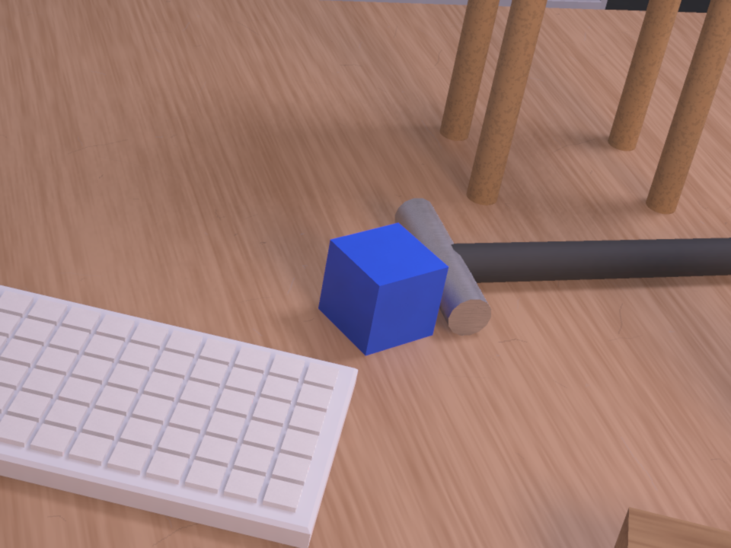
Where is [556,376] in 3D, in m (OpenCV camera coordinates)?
(0.110, 0.059, 0.789)

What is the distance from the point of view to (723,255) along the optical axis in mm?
892

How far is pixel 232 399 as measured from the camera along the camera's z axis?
0.700 metres

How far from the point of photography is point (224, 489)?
65.0 centimetres

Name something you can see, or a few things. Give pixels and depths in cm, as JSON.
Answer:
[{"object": "hammer", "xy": [549, 262], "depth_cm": 85.3}]

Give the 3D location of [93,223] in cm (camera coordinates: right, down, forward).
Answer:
(-16.8, -3.1, 84.2)

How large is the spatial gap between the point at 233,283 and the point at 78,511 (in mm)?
210

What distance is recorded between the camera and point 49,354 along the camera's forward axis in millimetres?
706

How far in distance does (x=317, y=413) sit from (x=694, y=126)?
377 mm

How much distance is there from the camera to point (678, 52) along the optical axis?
1.212m

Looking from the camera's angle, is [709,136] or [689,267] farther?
[709,136]

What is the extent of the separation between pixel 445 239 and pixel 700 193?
255mm

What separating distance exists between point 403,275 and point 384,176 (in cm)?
19.9

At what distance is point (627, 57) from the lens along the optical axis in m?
1.185

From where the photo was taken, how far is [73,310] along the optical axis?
0.740m

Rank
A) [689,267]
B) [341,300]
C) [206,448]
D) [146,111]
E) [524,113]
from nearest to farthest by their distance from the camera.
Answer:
[206,448]
[341,300]
[689,267]
[146,111]
[524,113]

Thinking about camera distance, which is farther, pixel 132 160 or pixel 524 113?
pixel 524 113

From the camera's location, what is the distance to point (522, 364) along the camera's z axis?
0.794 m
